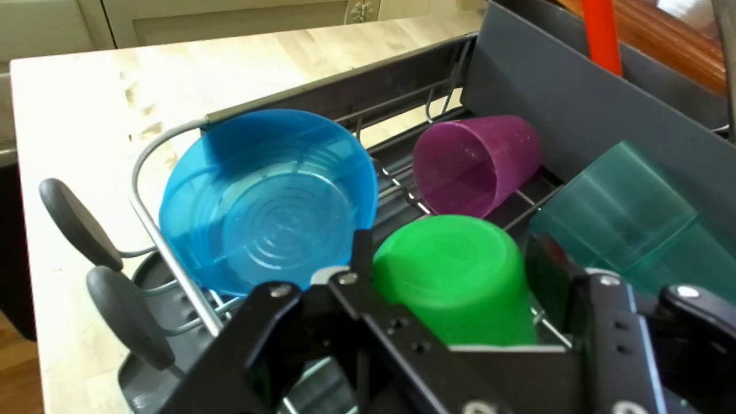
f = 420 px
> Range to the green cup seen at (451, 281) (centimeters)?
Its depth is about 14.4 centimeters.
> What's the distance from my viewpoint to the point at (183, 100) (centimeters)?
It's roughly 43.3 centimeters from the lens.
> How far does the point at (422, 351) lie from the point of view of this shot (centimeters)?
8.7 centimeters from the camera.
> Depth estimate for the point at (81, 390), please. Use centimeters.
Maybe 25.5 centimeters.
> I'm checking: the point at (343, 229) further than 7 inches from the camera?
Yes.
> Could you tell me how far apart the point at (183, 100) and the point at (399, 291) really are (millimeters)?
I'd say 379 millimeters.
